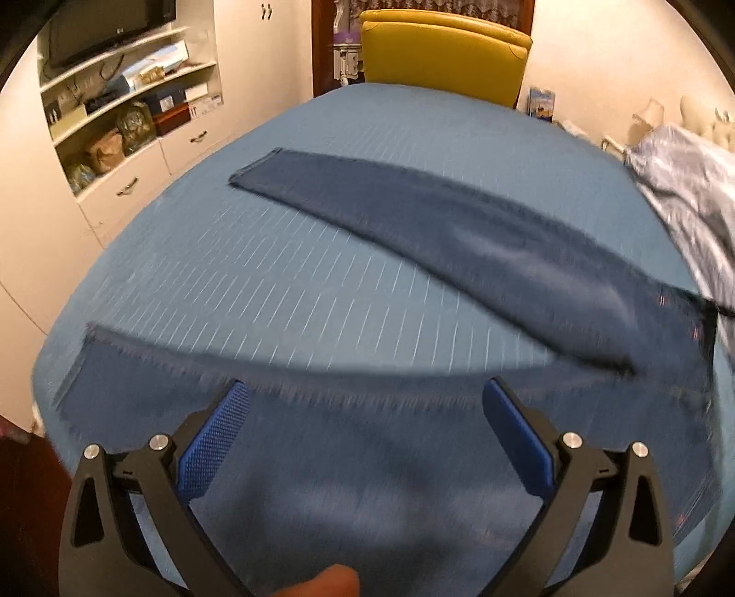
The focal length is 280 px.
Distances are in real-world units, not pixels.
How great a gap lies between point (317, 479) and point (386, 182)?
0.392 m

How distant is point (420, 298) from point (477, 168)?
351 millimetres

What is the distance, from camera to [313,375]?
8.80 inches

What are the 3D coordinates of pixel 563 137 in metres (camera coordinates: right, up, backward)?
(0.794, 0.677, -0.796)

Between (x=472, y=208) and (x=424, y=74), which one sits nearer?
(x=472, y=208)

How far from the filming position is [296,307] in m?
0.265

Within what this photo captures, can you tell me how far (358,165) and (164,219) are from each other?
1.098 ft

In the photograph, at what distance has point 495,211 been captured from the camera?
37.5 centimetres

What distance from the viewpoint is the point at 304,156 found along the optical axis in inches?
18.06

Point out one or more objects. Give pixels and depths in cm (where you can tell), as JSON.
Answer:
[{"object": "pants", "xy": [321, 459], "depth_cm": 18.3}, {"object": "television", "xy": [106, 27]}, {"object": "yellow chair", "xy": [443, 55]}]

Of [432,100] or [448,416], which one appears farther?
[432,100]

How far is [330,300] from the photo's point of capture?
0.271m

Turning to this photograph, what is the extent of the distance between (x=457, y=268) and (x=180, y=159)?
1.526 metres

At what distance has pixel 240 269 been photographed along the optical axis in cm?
29.1

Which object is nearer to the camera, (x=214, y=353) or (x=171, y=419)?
(x=171, y=419)

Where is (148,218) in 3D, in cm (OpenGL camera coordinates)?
(-37.3, 14.4, -35.7)

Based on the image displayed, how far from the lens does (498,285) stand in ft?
0.950

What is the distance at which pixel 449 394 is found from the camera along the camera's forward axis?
216 mm
